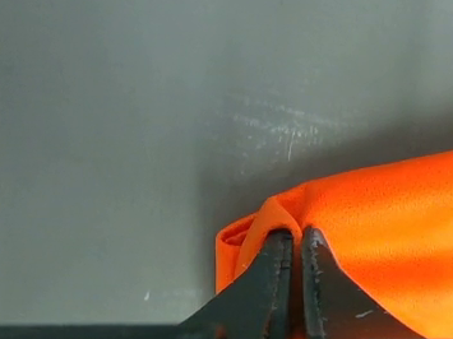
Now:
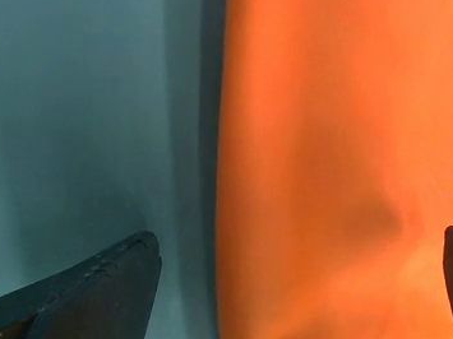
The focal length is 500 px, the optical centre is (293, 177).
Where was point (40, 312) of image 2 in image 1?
on the gripper
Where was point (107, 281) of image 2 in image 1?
on the gripper
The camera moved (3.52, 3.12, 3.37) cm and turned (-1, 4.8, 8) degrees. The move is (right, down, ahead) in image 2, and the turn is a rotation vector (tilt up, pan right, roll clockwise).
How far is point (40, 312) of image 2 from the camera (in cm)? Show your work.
Same point in image 1: it moves with the camera, so can't triangulate
Depth ≈ 8.6 cm
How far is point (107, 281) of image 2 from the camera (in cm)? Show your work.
Same point in image 1: it moves with the camera, so can't triangulate
Depth ≈ 11.2 cm
